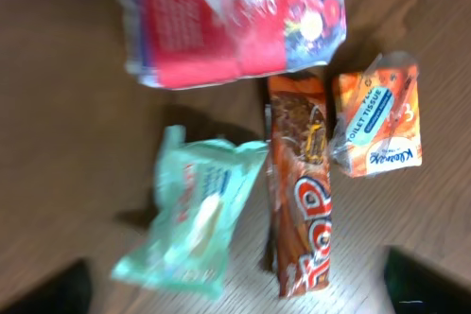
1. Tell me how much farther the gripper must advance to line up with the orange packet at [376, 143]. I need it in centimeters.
13.1 centimetres.
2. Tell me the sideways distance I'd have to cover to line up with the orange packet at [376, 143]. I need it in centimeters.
Right by 10.2 centimetres.
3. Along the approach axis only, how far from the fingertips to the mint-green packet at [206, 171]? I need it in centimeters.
10.9 centimetres.
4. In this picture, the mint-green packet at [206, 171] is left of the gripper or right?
Left.
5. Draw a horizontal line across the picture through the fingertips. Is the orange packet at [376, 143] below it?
No.
